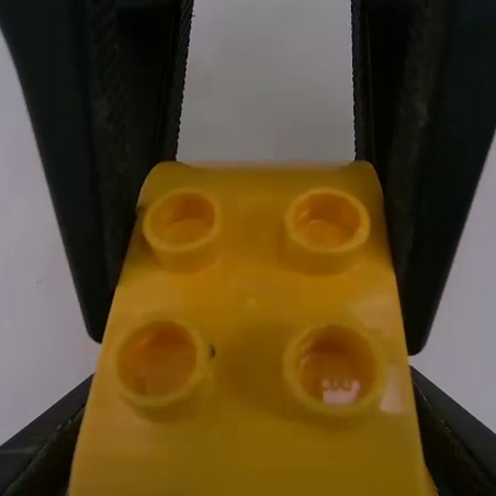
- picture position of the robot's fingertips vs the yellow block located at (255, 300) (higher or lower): Lower.
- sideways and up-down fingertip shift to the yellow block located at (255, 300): 0 cm to the right, 4 cm up.
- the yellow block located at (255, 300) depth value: 5 cm.
